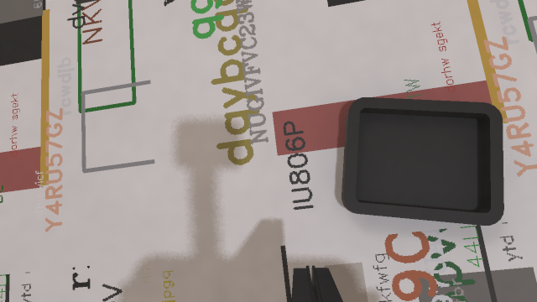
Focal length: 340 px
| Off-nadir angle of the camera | 12 degrees |
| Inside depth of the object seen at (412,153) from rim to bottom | 0.01 metres |
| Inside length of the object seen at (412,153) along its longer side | 0.07 metres |
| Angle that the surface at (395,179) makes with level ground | 0 degrees |
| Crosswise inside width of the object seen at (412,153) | 0.06 metres |
